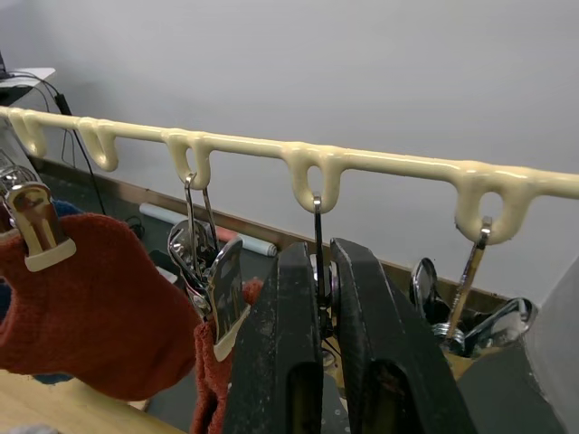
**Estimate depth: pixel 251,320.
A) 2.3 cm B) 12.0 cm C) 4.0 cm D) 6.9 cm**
D

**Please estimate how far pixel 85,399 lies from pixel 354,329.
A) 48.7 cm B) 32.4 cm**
B

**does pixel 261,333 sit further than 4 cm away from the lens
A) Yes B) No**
A

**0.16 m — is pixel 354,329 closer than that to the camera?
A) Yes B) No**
A

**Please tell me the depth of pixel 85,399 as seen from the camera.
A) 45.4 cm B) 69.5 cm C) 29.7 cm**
C

